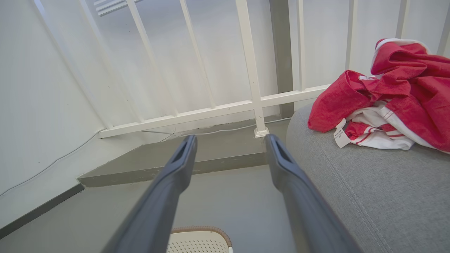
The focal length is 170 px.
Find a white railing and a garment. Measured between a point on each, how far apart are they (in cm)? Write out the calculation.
White railing: at (260, 102), depth ≈ 78.6 cm
Garment: at (399, 98), depth ≈ 25.1 cm
Offset in the image plane ≈ 12.1 cm
Depth offset = 78.6 - 25.1 = 53.5 cm
Distance = √(offset in the image plane² + depth offset²) = √(12.1² + 53.5²) = 54.9 cm
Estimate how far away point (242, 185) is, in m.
0.716
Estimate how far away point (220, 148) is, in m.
0.858
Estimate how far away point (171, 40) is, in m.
0.915
